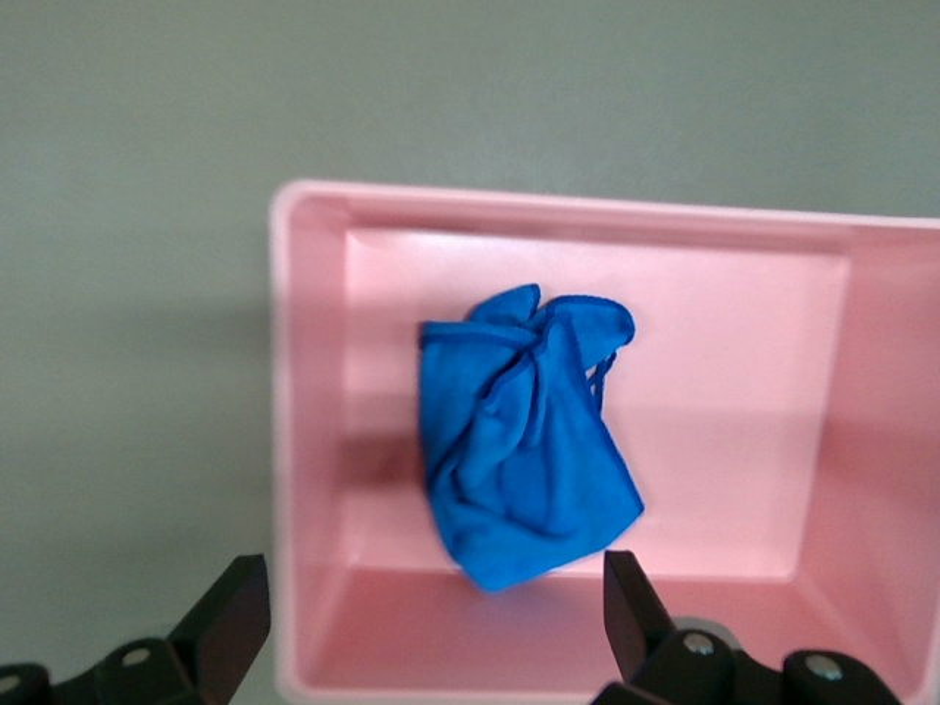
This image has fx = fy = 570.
<question>Determine the physical width of the rag @ x=522, y=442.
Options: 4.4 inches | 2.9 inches | 6.8 inches</question>
<answer>4.4 inches</answer>
<question>What is the true length of the rag @ x=522, y=442, not its size in pixels?
Options: 6.8 inches | 4.6 inches</question>
<answer>6.8 inches</answer>
